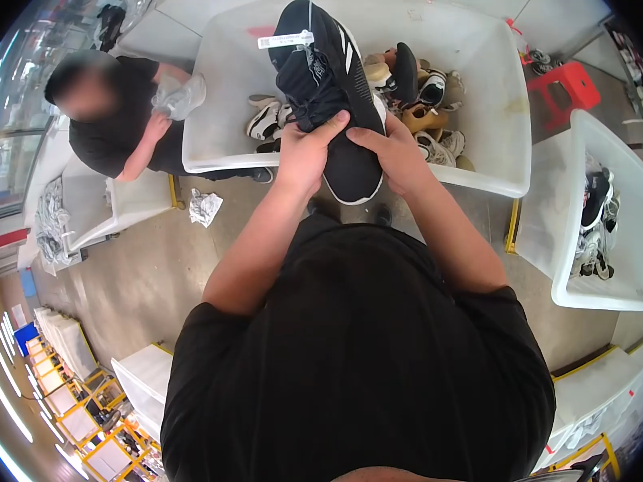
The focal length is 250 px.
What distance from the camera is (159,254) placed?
2210 millimetres

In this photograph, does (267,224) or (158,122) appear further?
(158,122)

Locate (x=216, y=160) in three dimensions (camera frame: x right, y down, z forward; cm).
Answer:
(-39.3, -30.5, 83.7)

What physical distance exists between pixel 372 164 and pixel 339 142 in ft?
0.17

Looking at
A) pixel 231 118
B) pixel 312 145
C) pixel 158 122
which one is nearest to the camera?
pixel 312 145

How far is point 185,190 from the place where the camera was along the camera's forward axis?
72.89 inches

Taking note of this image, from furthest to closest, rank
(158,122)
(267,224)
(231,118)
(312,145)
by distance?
(231,118)
(158,122)
(267,224)
(312,145)

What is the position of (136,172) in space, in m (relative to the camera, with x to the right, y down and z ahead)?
(-0.844, -0.325, 0.863)

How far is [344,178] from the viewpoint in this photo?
327mm

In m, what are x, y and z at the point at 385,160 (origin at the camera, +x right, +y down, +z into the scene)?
(0.082, -0.104, 0.297)

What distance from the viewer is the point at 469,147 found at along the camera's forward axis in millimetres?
958

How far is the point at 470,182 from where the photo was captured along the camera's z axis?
26.25 inches

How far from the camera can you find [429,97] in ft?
3.04

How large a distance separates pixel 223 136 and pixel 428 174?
3.603ft

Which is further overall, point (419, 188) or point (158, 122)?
point (158, 122)

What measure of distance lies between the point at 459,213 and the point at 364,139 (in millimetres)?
170

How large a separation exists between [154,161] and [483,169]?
1.64 metres

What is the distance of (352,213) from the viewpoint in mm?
1518

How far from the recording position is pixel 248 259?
12.81 inches

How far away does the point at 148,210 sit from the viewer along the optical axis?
1.43 meters

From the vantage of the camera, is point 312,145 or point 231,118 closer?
point 312,145

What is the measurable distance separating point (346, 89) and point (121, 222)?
167.2cm

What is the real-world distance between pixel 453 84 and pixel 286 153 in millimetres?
1201
